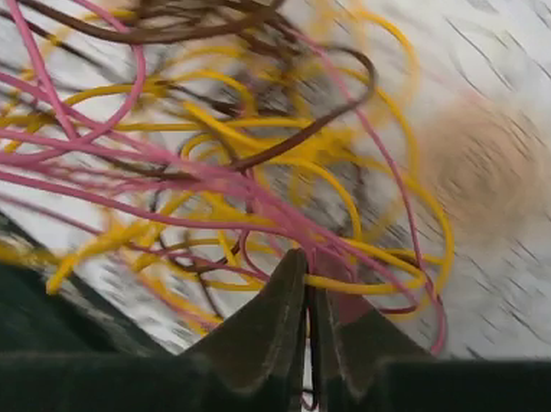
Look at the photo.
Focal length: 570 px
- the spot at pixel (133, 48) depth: 21.8 cm.
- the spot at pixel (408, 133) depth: 16.5 cm.
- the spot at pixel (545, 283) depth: 14.8 cm.
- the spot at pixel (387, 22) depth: 16.8 cm.
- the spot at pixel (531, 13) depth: 14.7 cm.
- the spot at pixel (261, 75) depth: 18.9 cm.
